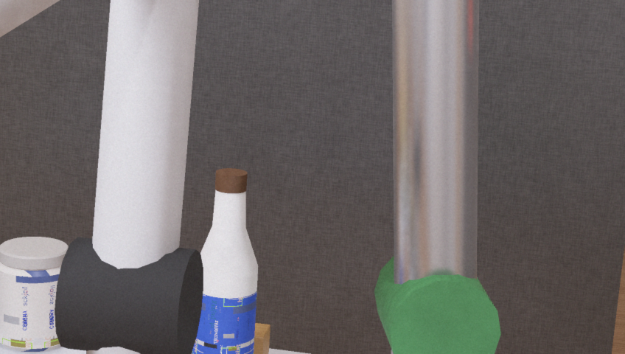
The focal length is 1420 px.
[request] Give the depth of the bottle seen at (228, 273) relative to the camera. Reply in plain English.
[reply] I'd say 1.35 m.
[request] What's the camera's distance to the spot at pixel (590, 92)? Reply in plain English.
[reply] The camera is 1.76 m from the spot at pixel (590, 92).
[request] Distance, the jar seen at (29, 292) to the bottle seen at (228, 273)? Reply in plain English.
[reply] About 0.25 m apart.
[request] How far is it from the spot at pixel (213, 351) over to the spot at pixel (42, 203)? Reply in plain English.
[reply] Roughly 0.65 m in a straight line.
